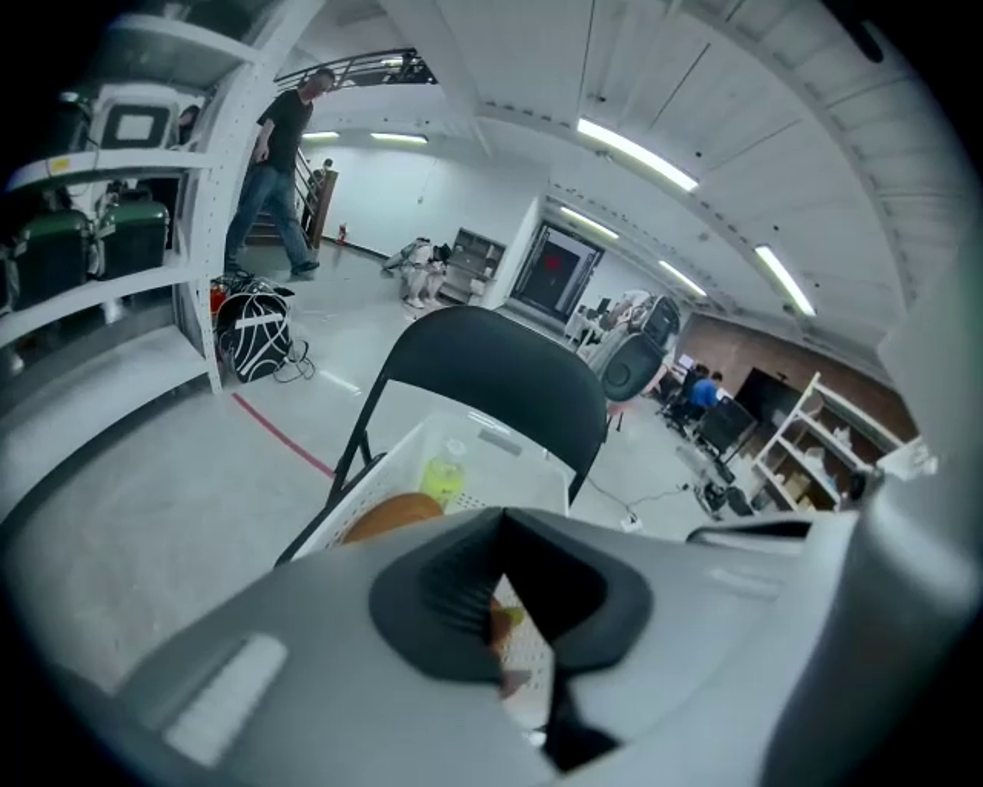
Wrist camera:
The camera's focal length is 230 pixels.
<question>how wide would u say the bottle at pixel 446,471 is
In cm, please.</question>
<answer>Approximately 5.9 cm.</answer>
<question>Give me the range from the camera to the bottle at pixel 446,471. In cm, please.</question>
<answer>It's 32.0 cm away.</answer>
